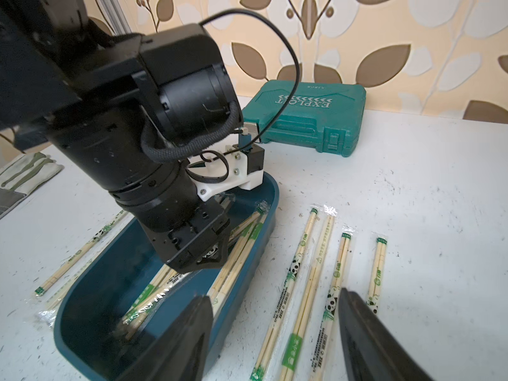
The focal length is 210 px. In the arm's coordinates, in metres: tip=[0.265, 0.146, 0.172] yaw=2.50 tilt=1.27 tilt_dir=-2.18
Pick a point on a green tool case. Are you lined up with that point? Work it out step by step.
Green tool case: at (320, 121)
Where the gripper would land if lowered straight down: (289, 371)
Error right in the picture ~ 0.080 m
Error up in the picture ~ 0.338 m
Picture right, in the arm's axes = (cos(yaw), sin(yaw)) = (cos(2.50), sin(2.50)) = (-0.801, 0.598)
Picture up, in the arm's axes = (-sin(yaw), cos(yaw)) = (-0.598, -0.801)
Move = error right * picture right + error up * picture up = 0.080 * (-0.801, 0.598) + 0.338 * (-0.598, -0.801) = (-0.266, -0.223) m
New position = tip + move = (0.265, 0.146) + (-0.266, -0.223) = (-0.001, -0.077) m
Distance to move = sqrt((-0.266)**2 + (-0.223)**2) = 0.347 m
Lined up (within 0.02 m)? 0.347 >= 0.02, so no
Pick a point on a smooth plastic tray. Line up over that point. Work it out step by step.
Smooth plastic tray: at (106, 290)
Where the gripper would land if lowered straight down: (289, 371)
Error right in the picture ~ -0.210 m
Error up in the picture ~ 0.067 m
Picture right, in the arm's axes = (cos(yaw), sin(yaw)) = (cos(2.50), sin(2.50)) = (-0.801, 0.598)
Picture up, in the arm's axes = (-sin(yaw), cos(yaw)) = (-0.598, -0.801)
Move = error right * picture right + error up * picture up = -0.210 * (-0.801, 0.598) + 0.067 * (-0.598, -0.801) = (0.128, -0.179) m
New position = tip + move = (0.265, 0.146) + (0.128, -0.179) = (0.393, -0.033) m
Distance to move = sqrt(0.128**2 + (-0.179)**2) = 0.220 m
Lined up already (within 0.02 m)? 0.220 >= 0.02, so no
